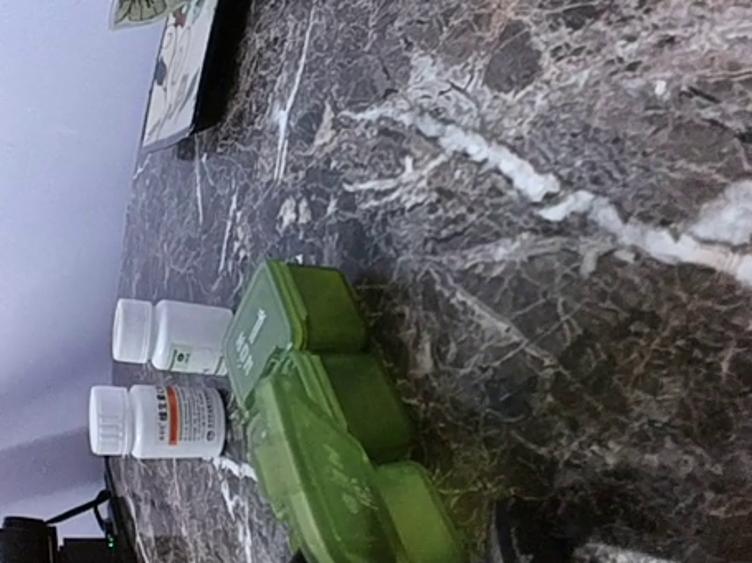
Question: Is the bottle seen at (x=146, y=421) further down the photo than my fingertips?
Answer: no

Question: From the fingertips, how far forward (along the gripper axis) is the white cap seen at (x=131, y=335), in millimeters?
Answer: about 101mm

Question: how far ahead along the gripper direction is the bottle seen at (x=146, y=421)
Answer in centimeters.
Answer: about 9.0cm

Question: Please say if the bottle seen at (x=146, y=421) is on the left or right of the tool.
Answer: left

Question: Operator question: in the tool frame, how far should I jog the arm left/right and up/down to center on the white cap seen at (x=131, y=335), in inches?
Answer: 4.5in left, 1.4in down

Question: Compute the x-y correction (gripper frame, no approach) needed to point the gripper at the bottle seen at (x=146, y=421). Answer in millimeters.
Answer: 114mm left, 71mm down

